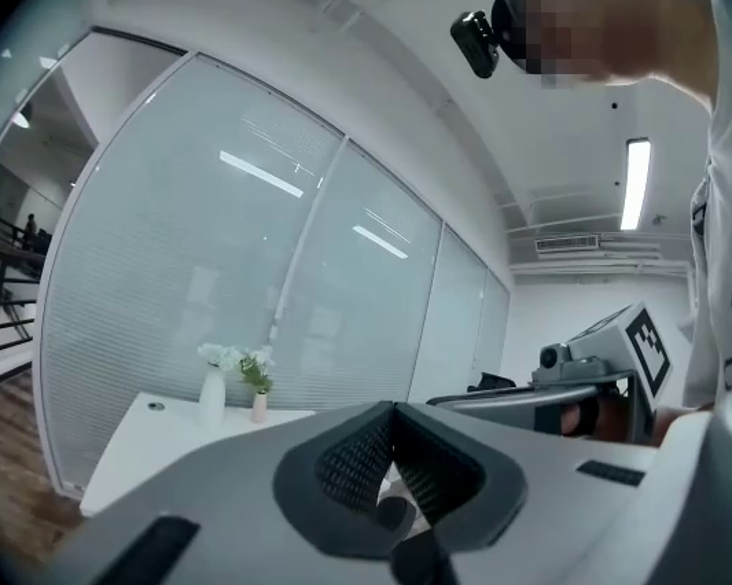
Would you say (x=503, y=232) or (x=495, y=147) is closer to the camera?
(x=495, y=147)

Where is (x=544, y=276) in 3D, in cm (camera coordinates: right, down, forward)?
(288.2, -30.6, 265.7)

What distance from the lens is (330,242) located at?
1125mm

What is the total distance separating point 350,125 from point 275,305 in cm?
119.0

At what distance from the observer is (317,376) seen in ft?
3.474

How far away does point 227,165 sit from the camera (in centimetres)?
80.5

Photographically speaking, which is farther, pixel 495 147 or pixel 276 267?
pixel 495 147

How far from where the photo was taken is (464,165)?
6.605 feet

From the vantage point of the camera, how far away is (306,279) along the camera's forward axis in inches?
41.33

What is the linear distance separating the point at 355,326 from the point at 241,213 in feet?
2.706

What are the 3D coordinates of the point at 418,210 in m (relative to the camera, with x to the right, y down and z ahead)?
(0.396, -0.647, 1.539)

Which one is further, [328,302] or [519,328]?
[519,328]

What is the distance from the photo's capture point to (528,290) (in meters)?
2.784

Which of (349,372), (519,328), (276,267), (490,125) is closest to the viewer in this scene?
(276,267)

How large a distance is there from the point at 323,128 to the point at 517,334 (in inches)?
135.49

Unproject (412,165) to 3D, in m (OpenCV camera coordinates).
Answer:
(0.347, -1.018, 1.491)

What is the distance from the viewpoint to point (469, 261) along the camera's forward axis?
6.587 feet

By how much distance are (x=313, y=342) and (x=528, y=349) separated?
120.72 inches

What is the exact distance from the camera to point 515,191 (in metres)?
2.133

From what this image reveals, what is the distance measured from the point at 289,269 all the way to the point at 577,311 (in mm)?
3649

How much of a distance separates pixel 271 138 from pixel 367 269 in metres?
0.899

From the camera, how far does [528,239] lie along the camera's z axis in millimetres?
2708

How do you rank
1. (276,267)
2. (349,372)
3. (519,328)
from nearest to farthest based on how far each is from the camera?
(276,267) < (349,372) < (519,328)
